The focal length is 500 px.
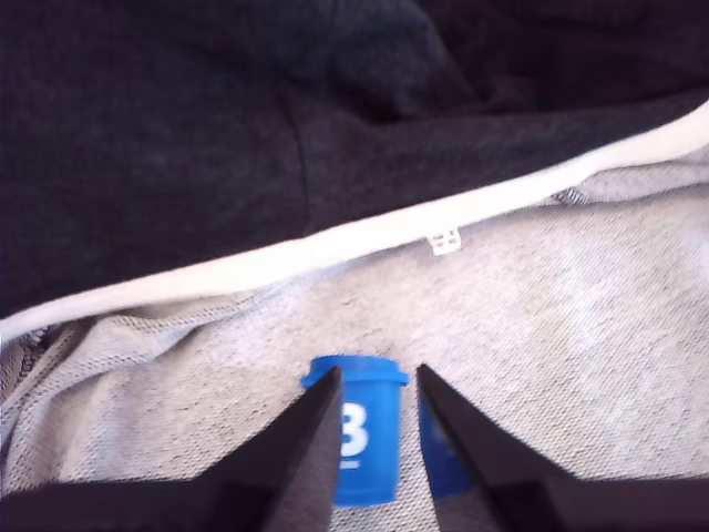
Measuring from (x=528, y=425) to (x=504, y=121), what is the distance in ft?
0.372

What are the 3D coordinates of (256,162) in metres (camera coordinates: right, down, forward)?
(-0.034, -0.034, 0.166)

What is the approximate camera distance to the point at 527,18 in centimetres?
23.5

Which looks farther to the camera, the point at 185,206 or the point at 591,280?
the point at 591,280

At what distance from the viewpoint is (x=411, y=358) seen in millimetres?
194

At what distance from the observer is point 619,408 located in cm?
18.4

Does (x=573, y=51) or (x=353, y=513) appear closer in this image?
(x=353, y=513)

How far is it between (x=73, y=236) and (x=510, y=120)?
15.8cm

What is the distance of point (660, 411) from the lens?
0.183 metres

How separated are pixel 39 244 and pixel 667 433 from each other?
22.0 centimetres

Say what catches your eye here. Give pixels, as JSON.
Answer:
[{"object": "blue coffee capsule", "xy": [357, 438]}]

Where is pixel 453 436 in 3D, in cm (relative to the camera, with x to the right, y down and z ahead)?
(1.8, 3.2, 9.2)

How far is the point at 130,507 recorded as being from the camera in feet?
0.181

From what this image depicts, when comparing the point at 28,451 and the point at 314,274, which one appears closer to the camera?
the point at 28,451

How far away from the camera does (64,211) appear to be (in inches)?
5.96

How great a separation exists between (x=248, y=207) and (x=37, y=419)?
0.333 feet

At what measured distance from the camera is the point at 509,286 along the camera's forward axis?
20.8 centimetres

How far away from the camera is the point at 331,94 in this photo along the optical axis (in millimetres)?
187
